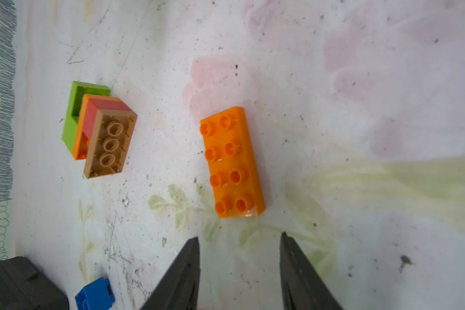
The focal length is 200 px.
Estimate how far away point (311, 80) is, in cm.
11.2
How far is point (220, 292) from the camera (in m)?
0.15
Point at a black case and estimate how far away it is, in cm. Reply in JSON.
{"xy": [15, 293], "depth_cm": 30.1}
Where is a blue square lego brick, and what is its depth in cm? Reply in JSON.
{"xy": [96, 298], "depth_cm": 21.8}
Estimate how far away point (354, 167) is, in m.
0.10
